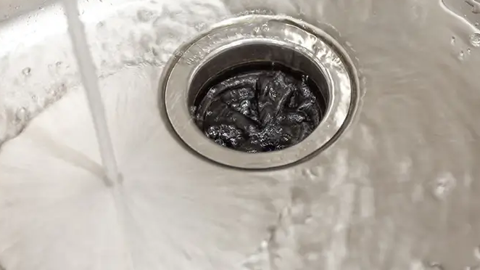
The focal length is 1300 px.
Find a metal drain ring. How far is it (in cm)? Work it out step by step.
Position in the image: (259, 51)
Edges: (163, 92), (353, 76)
Size in pixels = √((353 - 163)² + (92 - 76)²) = 191 px
Real size ≈ 11.3 cm
Depth = focal length × real size / size in pixels = 1300 × 11.3 / 191 = 76.9 cm
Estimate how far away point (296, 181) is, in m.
0.719
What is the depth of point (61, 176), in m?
0.719
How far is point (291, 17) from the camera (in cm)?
79.1
